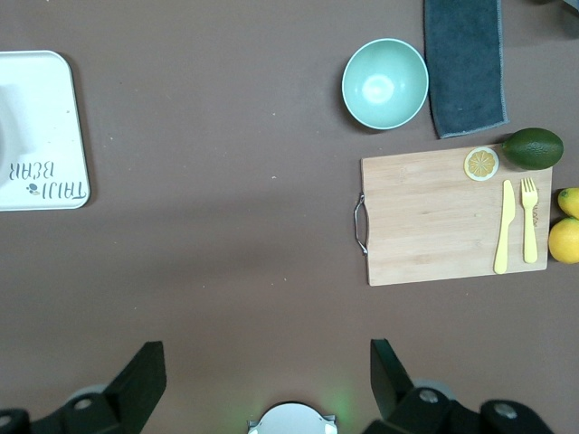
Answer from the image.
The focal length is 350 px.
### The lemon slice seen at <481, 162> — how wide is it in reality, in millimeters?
60 millimeters.

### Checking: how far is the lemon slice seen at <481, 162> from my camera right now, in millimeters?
602 millimeters.

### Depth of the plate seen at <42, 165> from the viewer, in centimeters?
62.1 centimeters.

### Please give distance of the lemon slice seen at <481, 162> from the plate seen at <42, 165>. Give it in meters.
0.775 meters.

